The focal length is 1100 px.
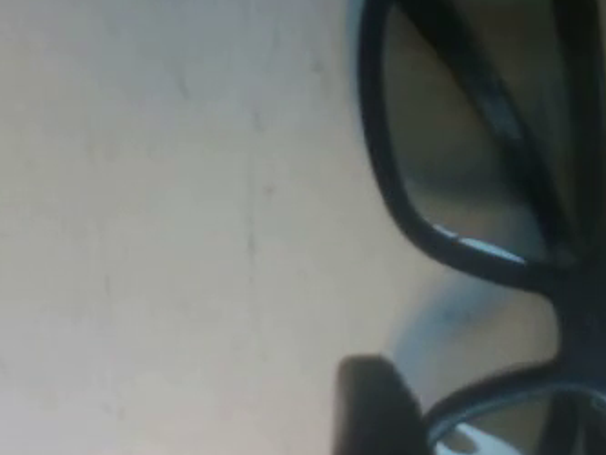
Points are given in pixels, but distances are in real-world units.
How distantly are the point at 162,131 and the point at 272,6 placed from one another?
29 mm

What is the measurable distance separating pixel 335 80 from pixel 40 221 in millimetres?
59

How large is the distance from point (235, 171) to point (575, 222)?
61 mm

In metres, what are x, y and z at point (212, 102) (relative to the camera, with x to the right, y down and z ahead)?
(-0.016, -0.022, 0.196)

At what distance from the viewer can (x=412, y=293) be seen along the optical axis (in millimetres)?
206

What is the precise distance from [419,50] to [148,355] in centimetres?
7.3

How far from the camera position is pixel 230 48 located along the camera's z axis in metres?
0.195

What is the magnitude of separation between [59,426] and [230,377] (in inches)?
1.30

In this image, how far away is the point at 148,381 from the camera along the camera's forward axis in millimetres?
202

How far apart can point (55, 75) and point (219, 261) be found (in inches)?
1.75

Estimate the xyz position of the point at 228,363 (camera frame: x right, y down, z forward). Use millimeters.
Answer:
(-14, 25, 204)

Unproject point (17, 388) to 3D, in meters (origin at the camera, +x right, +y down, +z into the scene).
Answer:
(-0.053, 0.030, 0.200)

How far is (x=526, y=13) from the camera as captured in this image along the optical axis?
0.642ft

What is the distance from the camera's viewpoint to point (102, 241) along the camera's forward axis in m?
0.198

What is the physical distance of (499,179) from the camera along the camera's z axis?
20.2 cm

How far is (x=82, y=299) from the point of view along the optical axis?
0.652 ft

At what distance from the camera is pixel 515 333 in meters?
0.210

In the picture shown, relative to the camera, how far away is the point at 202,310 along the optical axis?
0.662 ft
